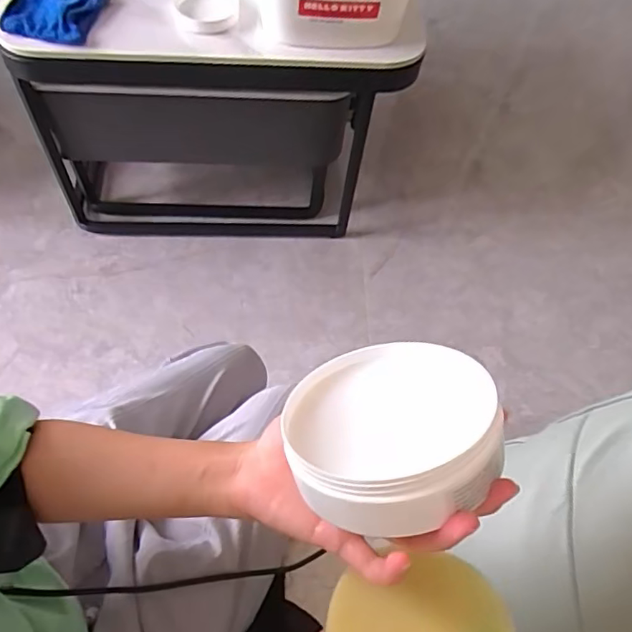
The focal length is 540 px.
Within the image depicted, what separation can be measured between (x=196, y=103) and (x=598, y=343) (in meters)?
0.943

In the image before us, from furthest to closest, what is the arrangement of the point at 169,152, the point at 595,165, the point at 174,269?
the point at 595,165, the point at 174,269, the point at 169,152

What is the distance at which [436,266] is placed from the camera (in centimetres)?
125.6

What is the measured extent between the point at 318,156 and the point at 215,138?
0.208 metres

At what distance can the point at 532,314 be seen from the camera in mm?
1207

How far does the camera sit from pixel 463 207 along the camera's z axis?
1323mm

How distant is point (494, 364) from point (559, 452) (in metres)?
0.754

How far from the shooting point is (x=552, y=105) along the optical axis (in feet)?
5.604

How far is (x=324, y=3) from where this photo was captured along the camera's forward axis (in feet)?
2.837

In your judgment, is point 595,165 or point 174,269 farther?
point 595,165

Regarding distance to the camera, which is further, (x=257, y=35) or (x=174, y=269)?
(x=174, y=269)

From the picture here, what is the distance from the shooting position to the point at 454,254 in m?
1.272

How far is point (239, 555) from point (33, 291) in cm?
89.0

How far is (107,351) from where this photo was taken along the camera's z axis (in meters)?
1.061

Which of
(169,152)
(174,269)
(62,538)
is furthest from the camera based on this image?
(174,269)

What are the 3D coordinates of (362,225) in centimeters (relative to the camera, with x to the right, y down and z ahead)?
(10.2, -20.3, 127.3)

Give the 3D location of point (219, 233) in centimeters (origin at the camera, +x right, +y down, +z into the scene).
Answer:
(-22.0, -18.1, 122.1)

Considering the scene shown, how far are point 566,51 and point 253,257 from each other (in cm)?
122.7

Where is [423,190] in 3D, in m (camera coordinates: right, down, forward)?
(0.262, -0.304, 1.396)

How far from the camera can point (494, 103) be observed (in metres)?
1.680

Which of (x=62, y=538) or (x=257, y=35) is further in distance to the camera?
(x=257, y=35)

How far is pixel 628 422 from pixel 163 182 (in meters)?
1.128

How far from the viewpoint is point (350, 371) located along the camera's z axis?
11.88 inches
